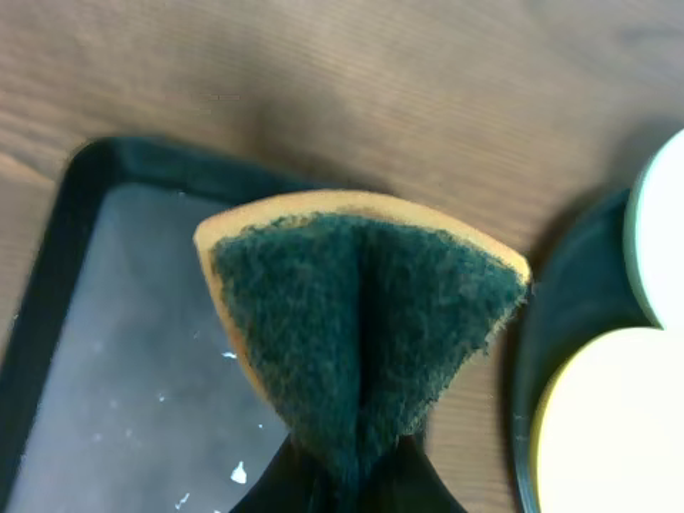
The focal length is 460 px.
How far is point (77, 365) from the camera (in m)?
0.22
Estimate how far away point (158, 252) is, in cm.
24.0
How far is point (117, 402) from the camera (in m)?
0.22
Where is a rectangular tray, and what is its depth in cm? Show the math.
Position in the image: (127, 418)
Endpoints: (19, 310), (247, 383)
Apparent size = √((247 − 19)² + (383 − 310)²) = 239 px
Physical size ≈ 10.7 cm
Distance from the camera = focal length × physical size / apparent size = 460 × 10.7 / 239 = 20.6 cm
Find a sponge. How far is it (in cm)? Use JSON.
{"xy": [365, 289], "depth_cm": 7.7}
